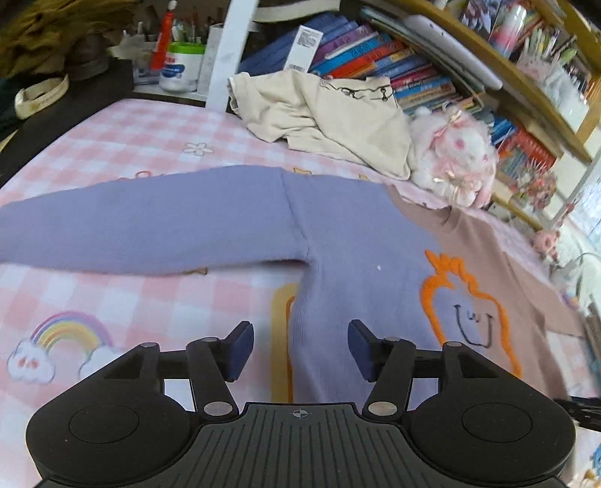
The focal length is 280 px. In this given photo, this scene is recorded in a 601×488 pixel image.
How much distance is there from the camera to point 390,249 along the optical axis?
0.283 metres

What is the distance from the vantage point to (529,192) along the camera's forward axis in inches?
22.56

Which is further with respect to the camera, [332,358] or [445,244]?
[445,244]

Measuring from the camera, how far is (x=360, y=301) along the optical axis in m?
0.218

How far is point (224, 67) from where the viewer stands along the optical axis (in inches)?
14.40

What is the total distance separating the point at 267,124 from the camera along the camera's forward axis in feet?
1.241

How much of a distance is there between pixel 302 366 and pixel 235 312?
59 mm

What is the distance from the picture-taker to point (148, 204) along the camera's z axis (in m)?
0.214

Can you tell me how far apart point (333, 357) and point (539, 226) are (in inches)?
32.04

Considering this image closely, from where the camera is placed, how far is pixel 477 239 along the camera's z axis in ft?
1.204

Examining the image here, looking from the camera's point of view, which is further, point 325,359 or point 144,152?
point 144,152

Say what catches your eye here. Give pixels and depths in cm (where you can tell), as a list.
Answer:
- dark side table [78,109]
- cream garment [319,112]: 40.2 cm

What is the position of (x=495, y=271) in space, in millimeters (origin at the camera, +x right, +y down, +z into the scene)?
(281, 16, 337)

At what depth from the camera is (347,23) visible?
1.245 ft

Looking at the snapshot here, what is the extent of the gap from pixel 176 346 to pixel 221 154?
0.250 m

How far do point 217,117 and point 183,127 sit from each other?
0.251ft

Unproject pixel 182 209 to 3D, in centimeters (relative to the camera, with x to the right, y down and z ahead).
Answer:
(-10.1, -4.3, 22.2)

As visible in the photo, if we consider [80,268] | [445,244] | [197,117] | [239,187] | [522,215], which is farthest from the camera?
[522,215]
